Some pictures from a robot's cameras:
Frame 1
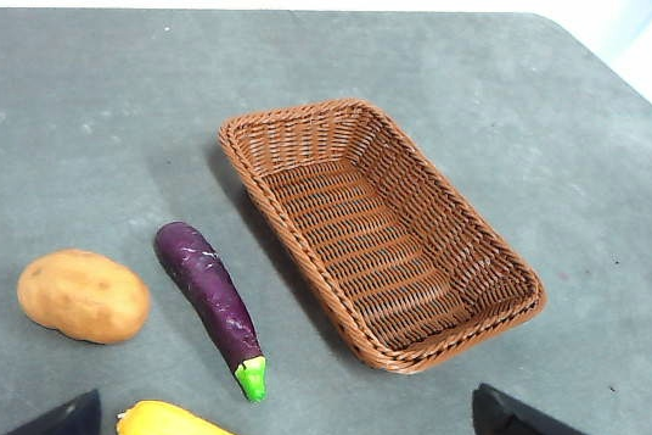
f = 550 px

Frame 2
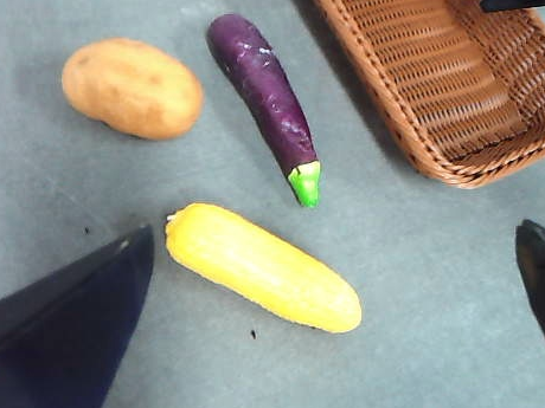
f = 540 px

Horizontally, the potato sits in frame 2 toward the left.
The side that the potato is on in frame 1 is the left.
